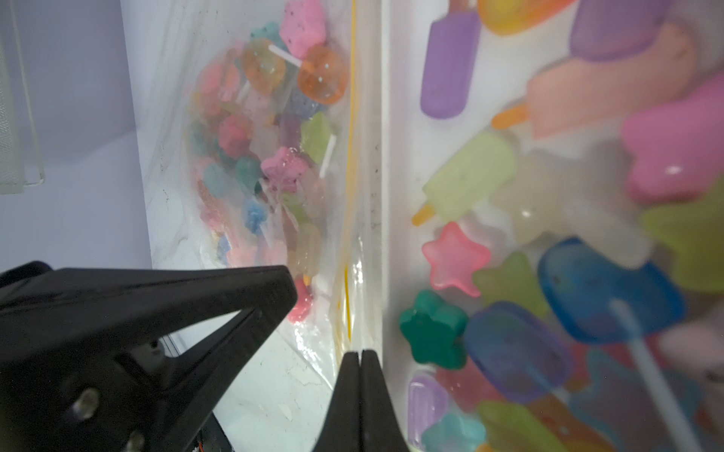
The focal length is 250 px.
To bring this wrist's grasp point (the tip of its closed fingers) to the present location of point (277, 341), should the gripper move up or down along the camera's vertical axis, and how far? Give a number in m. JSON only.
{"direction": "down", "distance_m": 0.033}

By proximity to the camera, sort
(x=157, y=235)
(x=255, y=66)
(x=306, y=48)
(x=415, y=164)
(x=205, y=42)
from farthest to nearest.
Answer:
(x=157, y=235) → (x=205, y=42) → (x=255, y=66) → (x=306, y=48) → (x=415, y=164)

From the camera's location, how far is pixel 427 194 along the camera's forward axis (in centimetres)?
8.9

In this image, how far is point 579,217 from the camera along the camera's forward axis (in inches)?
2.30

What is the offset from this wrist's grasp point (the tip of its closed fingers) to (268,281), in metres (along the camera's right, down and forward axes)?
(-0.034, -0.029, 0.000)

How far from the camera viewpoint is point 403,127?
0.091 meters

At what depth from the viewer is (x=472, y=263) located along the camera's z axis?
7.8 centimetres

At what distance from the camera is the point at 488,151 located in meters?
0.074

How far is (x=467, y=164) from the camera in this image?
7.9 centimetres

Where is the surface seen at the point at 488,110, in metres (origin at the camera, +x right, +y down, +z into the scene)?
(0.039, -0.030, 0.074)

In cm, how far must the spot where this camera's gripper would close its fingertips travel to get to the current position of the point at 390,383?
2.2

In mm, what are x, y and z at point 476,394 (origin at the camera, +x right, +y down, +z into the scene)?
(37, 50, 78)

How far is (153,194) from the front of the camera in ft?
1.372

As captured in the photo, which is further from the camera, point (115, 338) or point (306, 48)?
point (306, 48)

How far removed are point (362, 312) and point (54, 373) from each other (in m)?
0.098

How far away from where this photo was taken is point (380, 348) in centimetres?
11.7

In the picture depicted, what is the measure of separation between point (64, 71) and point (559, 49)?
657 millimetres

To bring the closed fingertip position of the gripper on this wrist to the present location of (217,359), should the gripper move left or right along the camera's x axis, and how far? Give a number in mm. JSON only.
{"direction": "left", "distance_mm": 52}

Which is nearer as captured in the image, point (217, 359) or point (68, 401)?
point (68, 401)

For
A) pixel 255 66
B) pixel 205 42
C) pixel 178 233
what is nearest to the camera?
pixel 255 66

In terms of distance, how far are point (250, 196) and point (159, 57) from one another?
10.94 inches

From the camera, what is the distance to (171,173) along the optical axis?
0.327 meters

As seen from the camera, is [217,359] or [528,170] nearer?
[528,170]

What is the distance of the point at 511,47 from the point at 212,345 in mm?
137

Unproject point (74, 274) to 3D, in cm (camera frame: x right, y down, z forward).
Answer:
(-9.7, 1.7, 8.7)

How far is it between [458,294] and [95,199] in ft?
2.085

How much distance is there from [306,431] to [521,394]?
16.3 cm
